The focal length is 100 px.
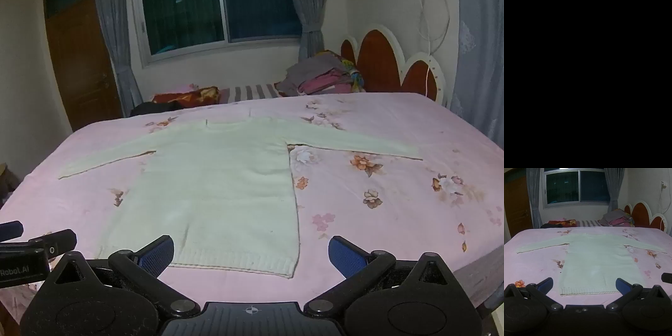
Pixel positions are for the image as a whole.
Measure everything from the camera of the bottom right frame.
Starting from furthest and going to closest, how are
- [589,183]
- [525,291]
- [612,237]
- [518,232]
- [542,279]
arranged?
[589,183] > [518,232] > [612,237] > [542,279] > [525,291]

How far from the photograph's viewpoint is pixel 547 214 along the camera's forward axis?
2097 millimetres

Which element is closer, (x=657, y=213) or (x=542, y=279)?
(x=542, y=279)

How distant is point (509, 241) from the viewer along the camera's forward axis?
66.1cm

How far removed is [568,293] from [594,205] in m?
2.28

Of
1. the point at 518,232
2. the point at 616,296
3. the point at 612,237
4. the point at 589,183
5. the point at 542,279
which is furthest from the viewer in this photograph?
the point at 589,183

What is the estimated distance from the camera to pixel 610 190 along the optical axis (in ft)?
6.29

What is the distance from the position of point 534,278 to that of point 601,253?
14.85 inches

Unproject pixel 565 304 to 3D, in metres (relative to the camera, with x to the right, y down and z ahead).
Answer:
(-0.075, 0.176, 0.281)

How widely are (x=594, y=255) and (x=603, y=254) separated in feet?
0.18

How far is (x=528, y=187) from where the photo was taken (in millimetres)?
1510

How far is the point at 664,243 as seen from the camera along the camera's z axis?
699 millimetres

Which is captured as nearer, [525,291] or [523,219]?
[525,291]

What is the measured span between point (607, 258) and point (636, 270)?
0.17m

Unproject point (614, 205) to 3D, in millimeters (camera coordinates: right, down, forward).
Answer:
(658, -1169, 2142)

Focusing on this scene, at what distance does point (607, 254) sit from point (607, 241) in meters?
0.17

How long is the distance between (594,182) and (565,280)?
2394 millimetres

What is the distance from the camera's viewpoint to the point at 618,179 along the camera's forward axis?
177.5 centimetres

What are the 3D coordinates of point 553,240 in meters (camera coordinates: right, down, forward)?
(-0.260, -0.085, 0.677)

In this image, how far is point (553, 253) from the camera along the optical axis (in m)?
0.55

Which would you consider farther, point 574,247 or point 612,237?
point 612,237

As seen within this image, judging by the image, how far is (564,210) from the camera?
213.2 cm

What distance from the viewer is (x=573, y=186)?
1.91 m
